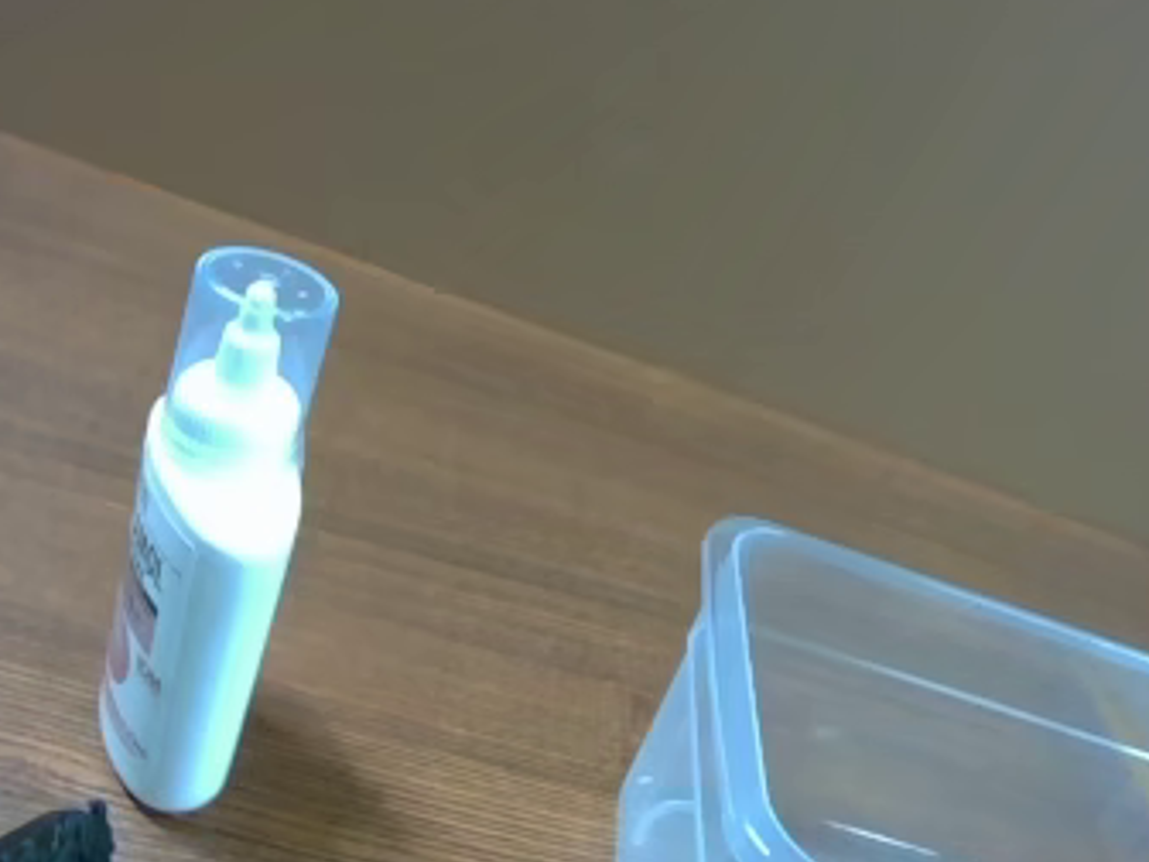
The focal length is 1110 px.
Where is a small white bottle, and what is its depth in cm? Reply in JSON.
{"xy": [223, 436], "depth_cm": 23.6}
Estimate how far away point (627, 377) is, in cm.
60.9
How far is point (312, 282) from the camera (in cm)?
24.3
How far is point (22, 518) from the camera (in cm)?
34.5
